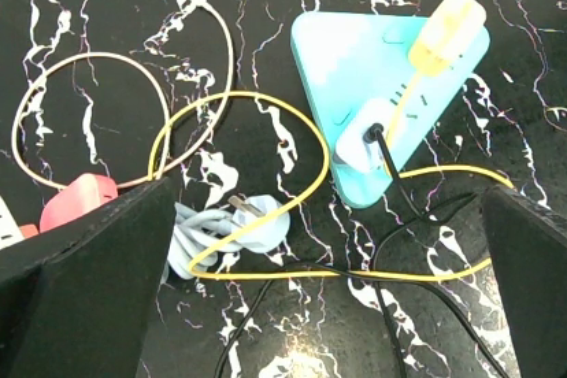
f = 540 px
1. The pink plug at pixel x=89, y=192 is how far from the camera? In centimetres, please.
Estimated at 35.3 centimetres.
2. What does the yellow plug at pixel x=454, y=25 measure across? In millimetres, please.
Around 29 millimetres across.
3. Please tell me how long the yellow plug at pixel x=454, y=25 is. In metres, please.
It measures roughly 0.057 metres.
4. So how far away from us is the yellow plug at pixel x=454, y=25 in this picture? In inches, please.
Around 12.3 inches.
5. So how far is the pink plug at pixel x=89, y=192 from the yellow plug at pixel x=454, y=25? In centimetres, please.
25.8 centimetres
